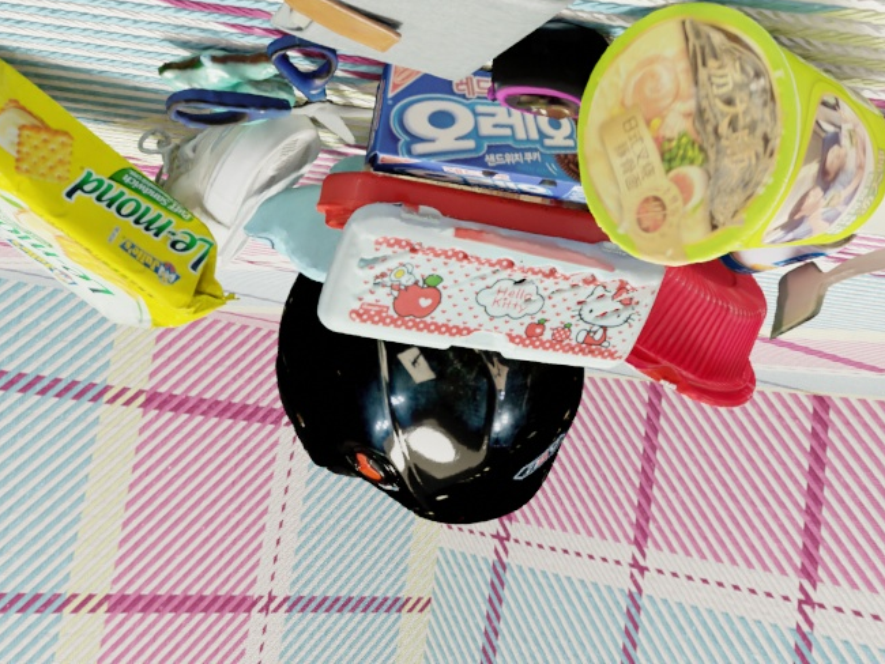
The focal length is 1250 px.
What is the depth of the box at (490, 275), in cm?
71.9
